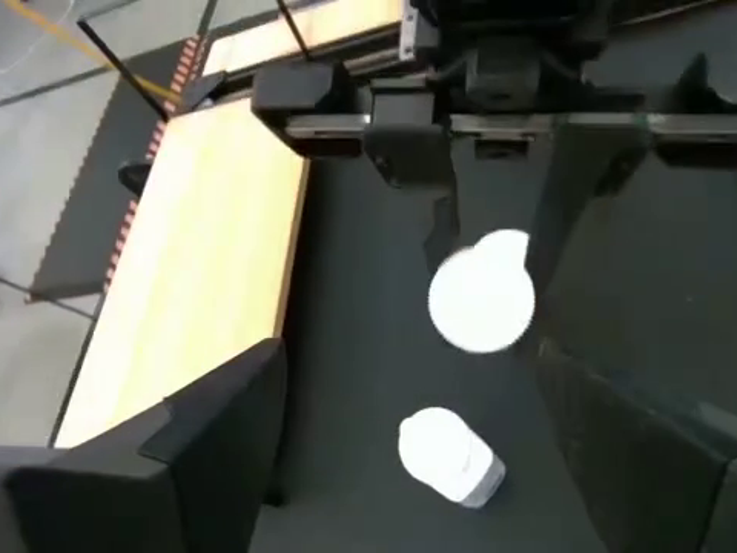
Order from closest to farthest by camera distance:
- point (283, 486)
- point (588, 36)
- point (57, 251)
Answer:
point (588, 36), point (283, 486), point (57, 251)

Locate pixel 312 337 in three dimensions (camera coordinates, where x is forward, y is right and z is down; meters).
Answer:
(0.422, -0.047, 0.051)

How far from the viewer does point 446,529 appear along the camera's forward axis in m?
0.317

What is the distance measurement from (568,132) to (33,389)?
84.30 inches

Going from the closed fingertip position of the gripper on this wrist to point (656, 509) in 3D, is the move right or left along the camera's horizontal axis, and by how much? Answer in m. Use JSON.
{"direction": "right", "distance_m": 0.031}

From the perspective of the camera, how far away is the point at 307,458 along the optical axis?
0.372 m

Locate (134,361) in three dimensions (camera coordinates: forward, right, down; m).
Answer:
(0.420, -0.199, 0.072)

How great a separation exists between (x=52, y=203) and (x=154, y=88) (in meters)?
0.724

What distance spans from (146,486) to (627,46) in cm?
51.6

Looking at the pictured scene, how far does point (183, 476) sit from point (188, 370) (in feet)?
1.175

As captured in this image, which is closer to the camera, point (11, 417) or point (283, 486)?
point (283, 486)

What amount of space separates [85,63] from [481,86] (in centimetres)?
338.8

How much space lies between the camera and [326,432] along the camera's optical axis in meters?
0.377

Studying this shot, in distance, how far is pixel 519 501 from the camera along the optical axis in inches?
12.16

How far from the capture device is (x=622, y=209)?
1.225 feet

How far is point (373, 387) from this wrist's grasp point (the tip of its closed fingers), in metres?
0.278

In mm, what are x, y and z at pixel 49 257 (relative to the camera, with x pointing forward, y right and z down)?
(2093, -1350, -81)

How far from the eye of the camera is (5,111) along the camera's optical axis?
297.9cm

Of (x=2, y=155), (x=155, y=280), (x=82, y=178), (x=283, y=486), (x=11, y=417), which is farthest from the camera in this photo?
(x=2, y=155)

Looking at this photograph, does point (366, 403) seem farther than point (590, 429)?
Yes

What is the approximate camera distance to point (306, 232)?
1.571ft

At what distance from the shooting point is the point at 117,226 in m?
2.009

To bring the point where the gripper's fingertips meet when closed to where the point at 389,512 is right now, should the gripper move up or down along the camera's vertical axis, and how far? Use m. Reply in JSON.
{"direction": "down", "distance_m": 0.139}

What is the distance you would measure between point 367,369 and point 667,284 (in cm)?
22.1

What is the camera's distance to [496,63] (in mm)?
156

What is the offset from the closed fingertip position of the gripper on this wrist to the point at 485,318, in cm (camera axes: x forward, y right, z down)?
(6.0, 3.0, -0.6)

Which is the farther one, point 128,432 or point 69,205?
point 69,205
